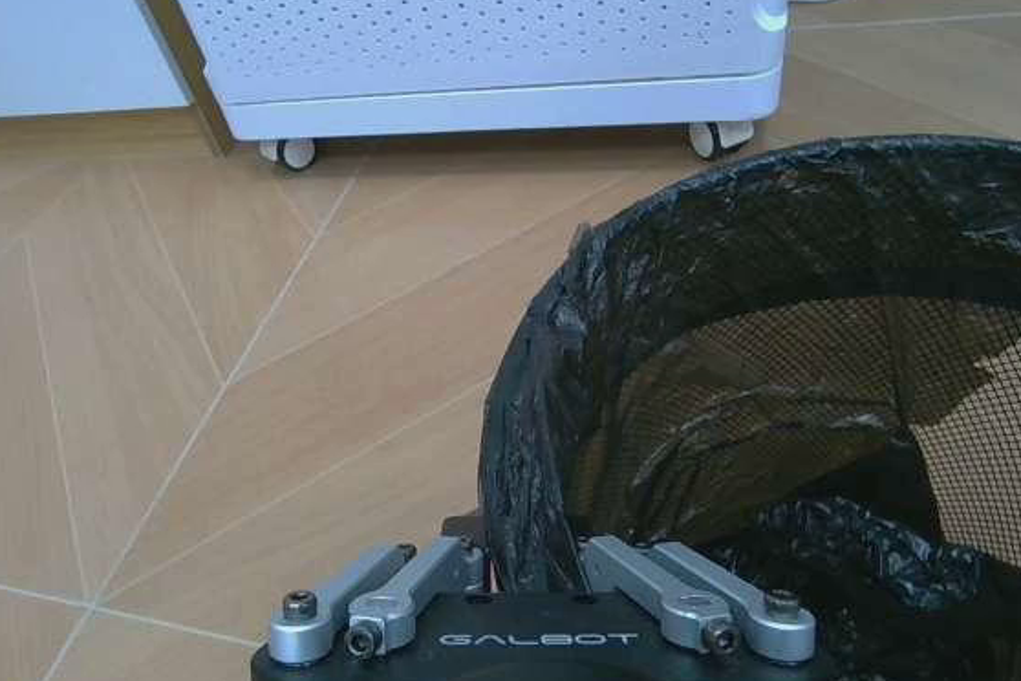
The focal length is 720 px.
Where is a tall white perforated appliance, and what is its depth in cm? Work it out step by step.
Location: (339, 24)
Opposite edges: (194, 31), (784, 31)
Size in pixels = 784 - 194 = 590 px
Physical size: about 53.4 cm
Depth = focal length * physical size / size in pixels = 720 * 53.4 / 590 = 65.2 cm
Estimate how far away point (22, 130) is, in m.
0.960
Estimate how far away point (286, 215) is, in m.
0.731
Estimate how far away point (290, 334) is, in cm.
61.3
